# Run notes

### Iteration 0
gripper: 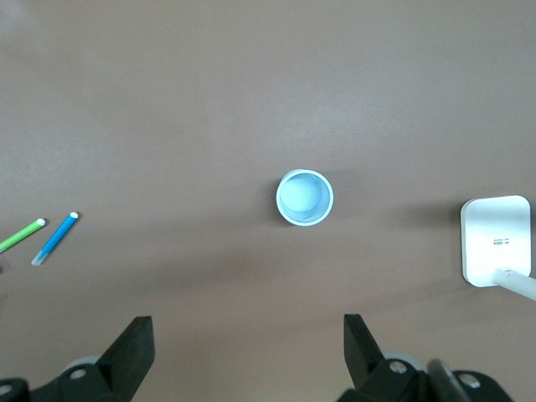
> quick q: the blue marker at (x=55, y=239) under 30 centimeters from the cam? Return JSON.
{"result": false}

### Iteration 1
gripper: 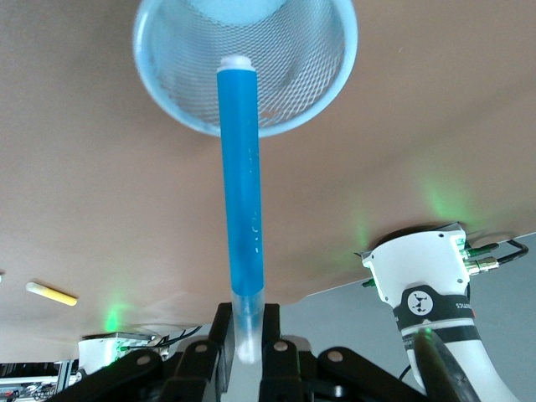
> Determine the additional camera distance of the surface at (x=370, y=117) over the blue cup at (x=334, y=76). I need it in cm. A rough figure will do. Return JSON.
{"result_cm": 16}
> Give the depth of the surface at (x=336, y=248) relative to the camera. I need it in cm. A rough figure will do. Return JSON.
{"result_cm": 60}
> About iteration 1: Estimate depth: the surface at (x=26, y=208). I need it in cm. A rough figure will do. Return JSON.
{"result_cm": 38}
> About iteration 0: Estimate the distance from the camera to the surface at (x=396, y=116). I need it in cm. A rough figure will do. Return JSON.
{"result_cm": 59}
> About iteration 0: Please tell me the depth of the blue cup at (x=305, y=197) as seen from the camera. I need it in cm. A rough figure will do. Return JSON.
{"result_cm": 60}
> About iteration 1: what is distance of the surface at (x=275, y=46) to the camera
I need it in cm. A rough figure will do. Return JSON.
{"result_cm": 19}
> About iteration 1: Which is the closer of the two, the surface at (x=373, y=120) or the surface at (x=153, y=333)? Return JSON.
{"result": "surface at (x=373, y=120)"}
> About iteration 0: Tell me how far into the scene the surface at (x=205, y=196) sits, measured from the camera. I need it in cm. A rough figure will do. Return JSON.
{"result_cm": 61}
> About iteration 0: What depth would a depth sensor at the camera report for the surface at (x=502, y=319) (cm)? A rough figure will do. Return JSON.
{"result_cm": 63}
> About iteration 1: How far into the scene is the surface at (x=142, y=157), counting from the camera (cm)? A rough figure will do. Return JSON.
{"result_cm": 32}
